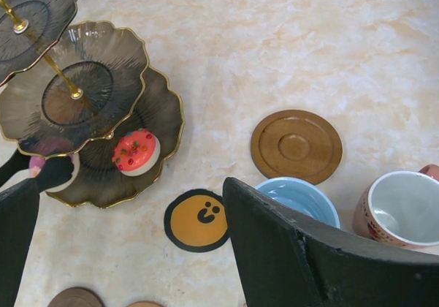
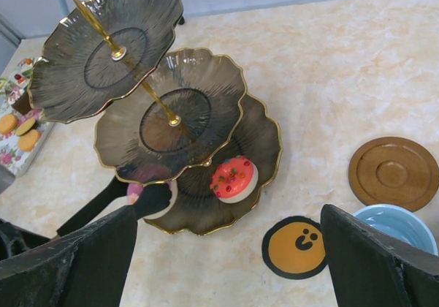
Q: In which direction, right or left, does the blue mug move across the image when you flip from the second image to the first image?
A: left
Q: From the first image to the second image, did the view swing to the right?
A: no
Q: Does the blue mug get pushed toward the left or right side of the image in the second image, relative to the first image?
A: right
